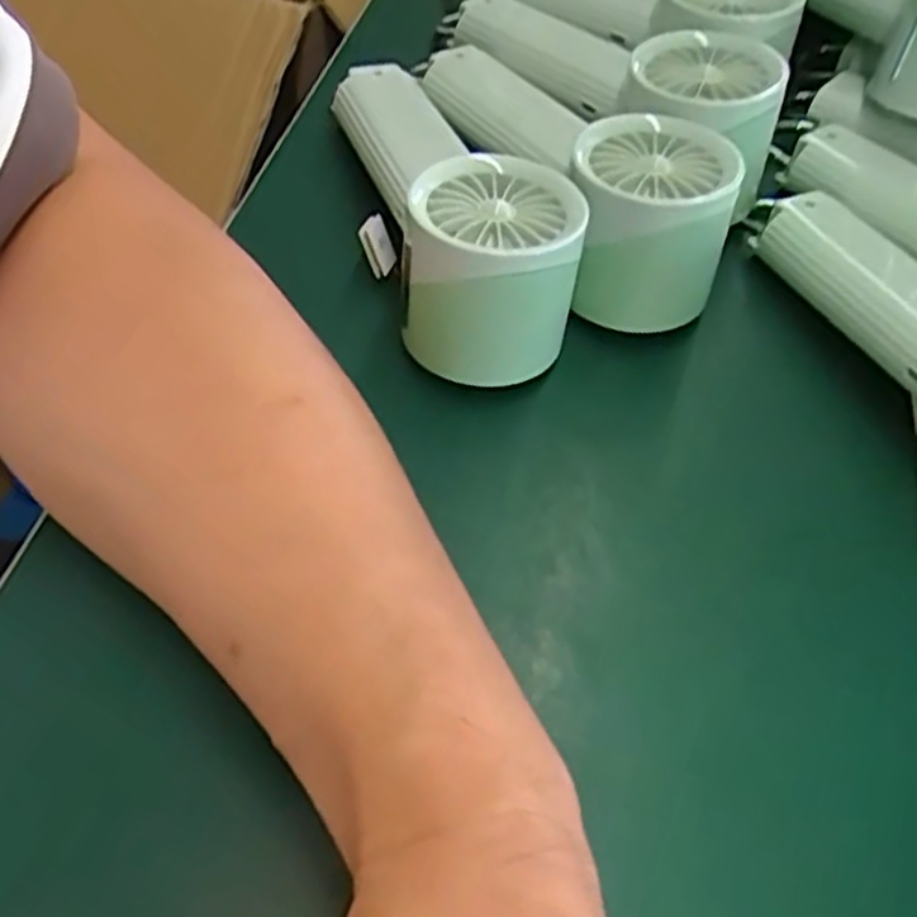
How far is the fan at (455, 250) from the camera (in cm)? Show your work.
Endpoints: (396, 64), (494, 387)
Actual size: about 13.5 cm
Size in pixels = sqrt((494 - 396)^2 + (387 - 64)^2) = 338 px
Focal length: about 900 px
Depth = focal length * actual size / size in pixels = 900 * 13.5 / 338 = 35.9 cm
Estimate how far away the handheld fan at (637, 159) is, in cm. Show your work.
Endpoints: (422, 83), (739, 193)
Actual size: about 13.9 cm
Size in pixels = sqrt((739 - 422)^2 + (193 - 83)^2) = 336 px
Depth = focal length * actual size / size in pixels = 900 * 13.9 / 336 = 37.2 cm
